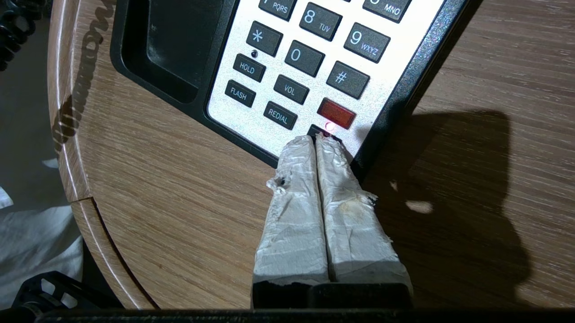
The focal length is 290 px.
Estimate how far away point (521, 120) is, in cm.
11.7
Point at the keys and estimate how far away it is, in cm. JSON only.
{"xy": [295, 55], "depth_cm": 11.9}
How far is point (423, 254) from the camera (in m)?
0.141
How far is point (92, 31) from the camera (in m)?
0.187
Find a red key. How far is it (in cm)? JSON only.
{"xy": [335, 112], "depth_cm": 11.9}
